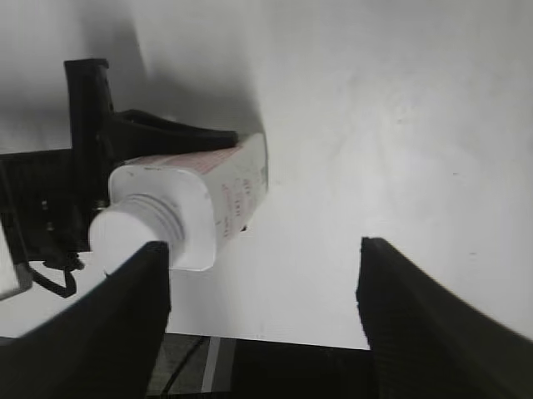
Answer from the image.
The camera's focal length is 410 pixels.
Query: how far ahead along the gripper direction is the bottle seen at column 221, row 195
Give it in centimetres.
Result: Approx. 9.1 centimetres.
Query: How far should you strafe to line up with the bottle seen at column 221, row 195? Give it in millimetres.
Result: Left: 20 millimetres.
